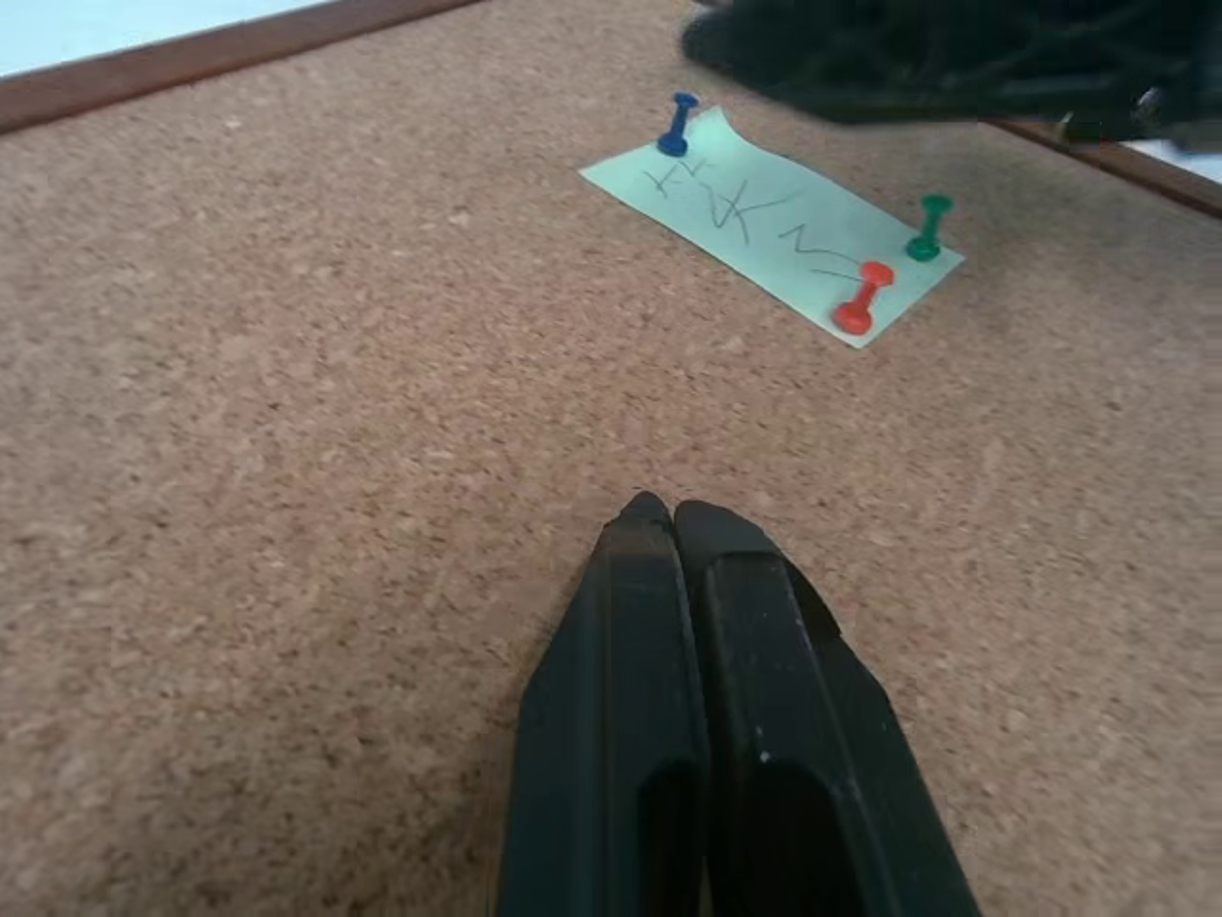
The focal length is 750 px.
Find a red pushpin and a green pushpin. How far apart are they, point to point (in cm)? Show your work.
Red pushpin: pixel (860, 298), depth ≈ 14.6 cm
Green pushpin: pixel (930, 230), depth ≈ 16.5 cm
Gap in the image plane ≈ 3.0 cm
Depth gap = 16.5 - 14.6 = 1.9 cm
Straight-line distance = sqrt(gap in the image plane^2 + depth gap^2) = sqrt(3.0^2 + 1.9^2) = 3.6 cm
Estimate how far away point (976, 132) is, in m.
0.221
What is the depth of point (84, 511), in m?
0.098
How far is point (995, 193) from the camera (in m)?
0.197
